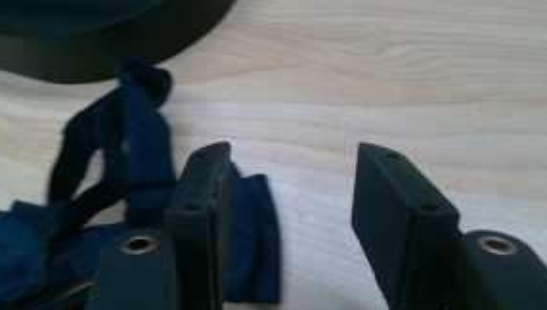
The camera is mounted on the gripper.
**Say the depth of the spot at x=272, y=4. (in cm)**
22.5 cm

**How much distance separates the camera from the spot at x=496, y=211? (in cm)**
14.2 cm

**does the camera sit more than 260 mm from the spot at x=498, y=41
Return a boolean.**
false

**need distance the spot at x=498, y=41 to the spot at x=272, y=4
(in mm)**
111 mm

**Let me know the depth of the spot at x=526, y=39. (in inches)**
7.4 in

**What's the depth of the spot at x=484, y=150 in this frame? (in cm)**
15.6 cm

